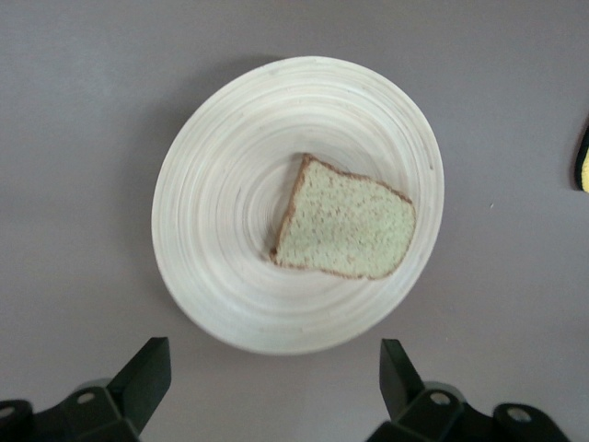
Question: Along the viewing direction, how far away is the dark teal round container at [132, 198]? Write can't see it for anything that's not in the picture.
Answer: can't see it

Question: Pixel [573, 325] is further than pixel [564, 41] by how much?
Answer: 7.1 inches

